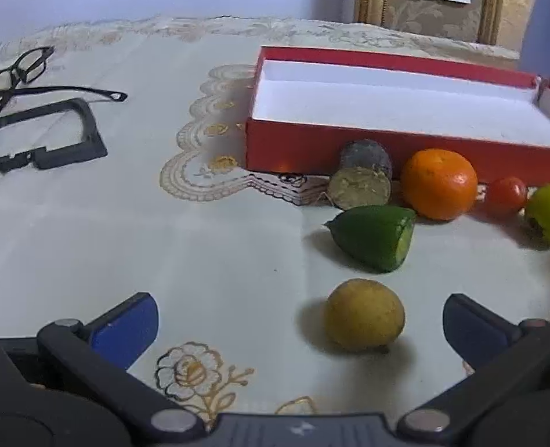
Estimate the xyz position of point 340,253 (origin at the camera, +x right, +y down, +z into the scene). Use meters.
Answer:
(0.031, 0.014, 0.205)

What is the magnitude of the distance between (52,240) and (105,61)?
1.131ft

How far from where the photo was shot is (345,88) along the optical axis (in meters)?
0.394

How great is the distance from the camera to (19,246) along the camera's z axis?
0.642 ft

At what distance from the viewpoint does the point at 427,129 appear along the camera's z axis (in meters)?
0.328

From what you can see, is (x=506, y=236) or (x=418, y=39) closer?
(x=506, y=236)

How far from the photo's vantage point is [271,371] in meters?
0.150

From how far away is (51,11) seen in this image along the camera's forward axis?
849 mm

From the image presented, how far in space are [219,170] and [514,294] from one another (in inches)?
7.17

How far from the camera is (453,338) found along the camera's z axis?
123 millimetres

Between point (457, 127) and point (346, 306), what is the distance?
25.0cm

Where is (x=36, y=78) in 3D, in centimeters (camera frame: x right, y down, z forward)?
(-27.5, -15.9, 42.1)

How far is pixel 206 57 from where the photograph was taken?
479 millimetres

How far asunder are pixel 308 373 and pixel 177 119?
24.1 centimetres

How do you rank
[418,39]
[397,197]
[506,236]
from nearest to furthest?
1. [506,236]
2. [397,197]
3. [418,39]

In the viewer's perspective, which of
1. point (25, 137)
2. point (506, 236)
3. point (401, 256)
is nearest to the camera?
point (401, 256)

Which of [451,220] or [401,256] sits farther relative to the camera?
[451,220]

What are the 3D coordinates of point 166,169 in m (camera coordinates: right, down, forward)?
(-0.069, -0.033, 0.266)

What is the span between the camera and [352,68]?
395 millimetres

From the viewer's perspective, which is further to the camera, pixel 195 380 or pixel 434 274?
pixel 434 274

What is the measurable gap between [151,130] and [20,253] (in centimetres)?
15.1

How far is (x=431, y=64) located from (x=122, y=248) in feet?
1.133

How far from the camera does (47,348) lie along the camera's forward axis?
8.3 centimetres
